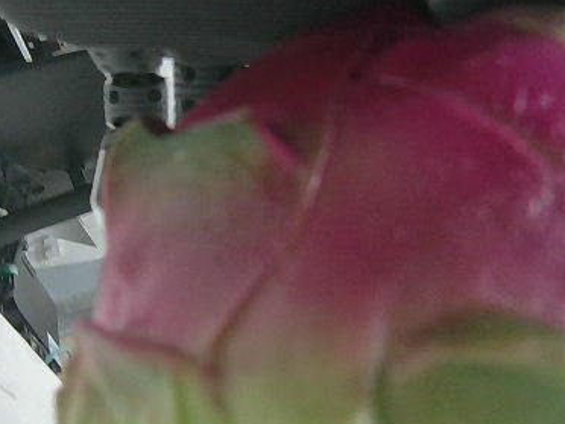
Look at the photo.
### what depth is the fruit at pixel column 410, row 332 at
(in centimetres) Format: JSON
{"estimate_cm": 7.3}

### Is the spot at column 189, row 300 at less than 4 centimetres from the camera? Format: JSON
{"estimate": false}

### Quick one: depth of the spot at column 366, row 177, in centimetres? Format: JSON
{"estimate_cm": 8.0}

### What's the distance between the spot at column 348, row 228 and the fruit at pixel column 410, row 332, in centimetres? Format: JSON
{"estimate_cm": 1.3}

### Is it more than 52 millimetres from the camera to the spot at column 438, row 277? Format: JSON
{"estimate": true}

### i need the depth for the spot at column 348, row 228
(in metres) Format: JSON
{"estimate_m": 0.078}

